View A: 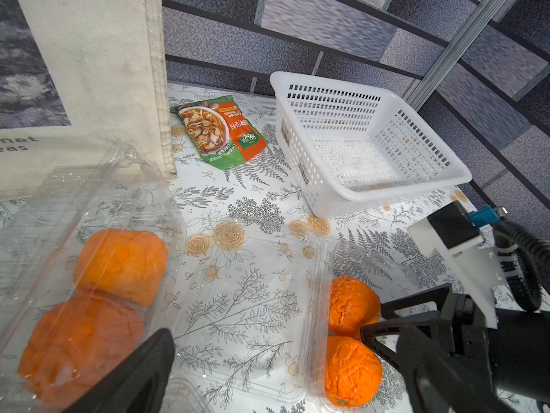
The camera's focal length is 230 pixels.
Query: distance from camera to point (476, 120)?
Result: 61.0 centimetres.
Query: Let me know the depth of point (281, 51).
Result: 51.4 centimetres.
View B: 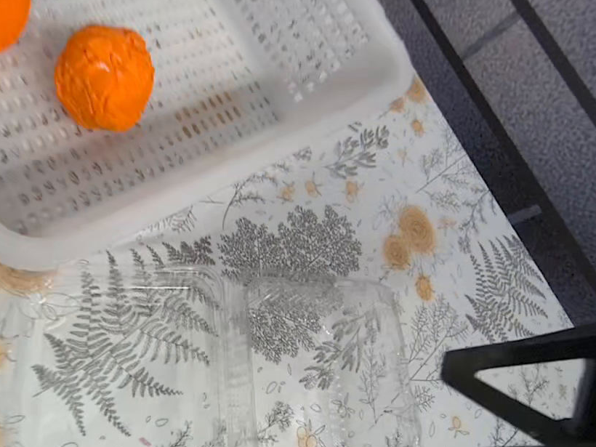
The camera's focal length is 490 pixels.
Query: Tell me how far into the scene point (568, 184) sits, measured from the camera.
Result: 62.0 centimetres.
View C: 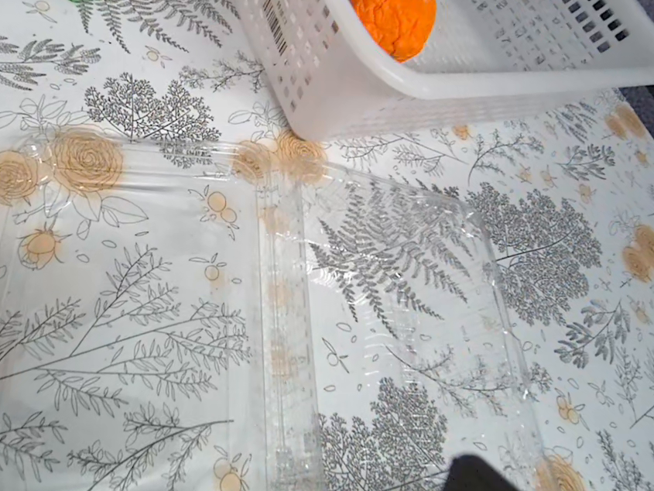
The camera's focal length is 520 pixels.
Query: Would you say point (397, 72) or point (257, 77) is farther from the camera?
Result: Point (257, 77).
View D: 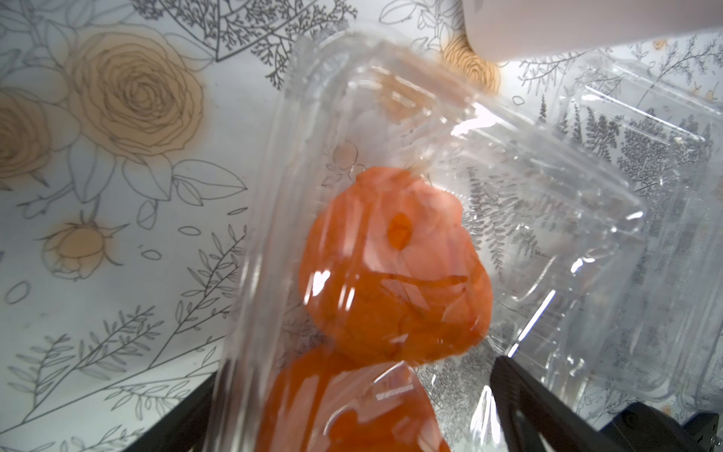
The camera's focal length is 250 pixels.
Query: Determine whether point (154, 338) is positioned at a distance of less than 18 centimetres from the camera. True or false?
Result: True.
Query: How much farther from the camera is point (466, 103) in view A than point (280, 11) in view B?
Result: 19.3 centimetres.
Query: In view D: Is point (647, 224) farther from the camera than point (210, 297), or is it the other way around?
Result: Point (647, 224).
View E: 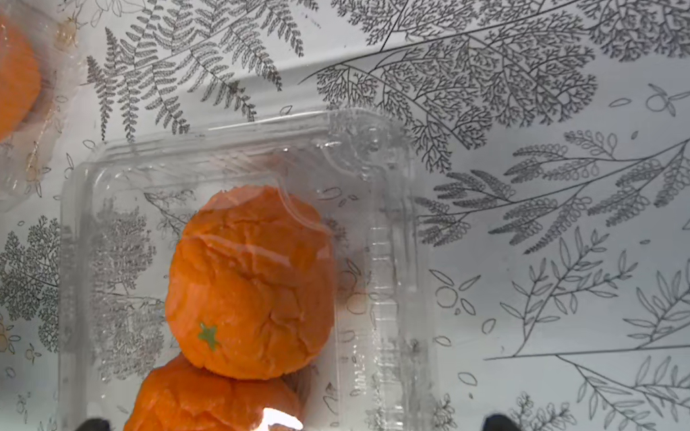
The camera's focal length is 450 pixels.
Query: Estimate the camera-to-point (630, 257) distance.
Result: 17.6 centimetres.
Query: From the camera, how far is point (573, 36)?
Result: 18.3 centimetres.
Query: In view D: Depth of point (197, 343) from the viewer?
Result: 10.8 centimetres.
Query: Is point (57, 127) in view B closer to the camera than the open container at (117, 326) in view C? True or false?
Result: False.
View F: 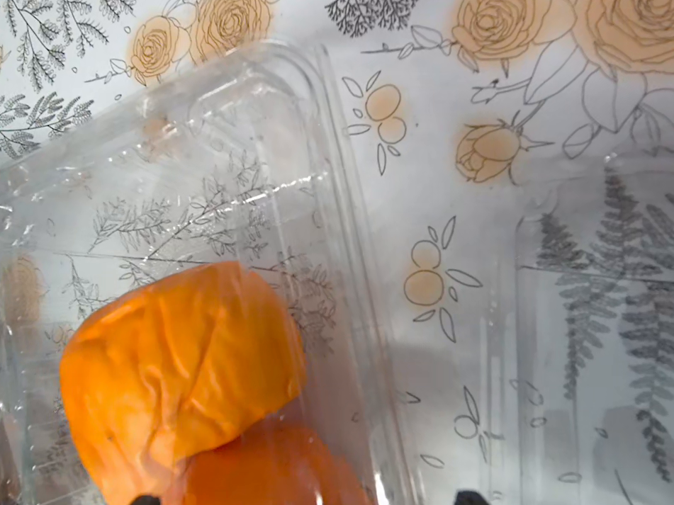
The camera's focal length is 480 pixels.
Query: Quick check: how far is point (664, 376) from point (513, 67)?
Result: 9.3 centimetres.
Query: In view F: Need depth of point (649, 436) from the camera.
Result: 13.5 centimetres.
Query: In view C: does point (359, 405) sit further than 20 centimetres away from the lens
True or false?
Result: True.
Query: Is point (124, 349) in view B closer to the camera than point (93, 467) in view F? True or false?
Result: False.
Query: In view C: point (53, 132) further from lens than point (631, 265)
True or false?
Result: False.
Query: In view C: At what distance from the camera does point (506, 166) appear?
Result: 48.3 centimetres.
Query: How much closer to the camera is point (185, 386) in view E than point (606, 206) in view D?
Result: 3.0 centimetres.
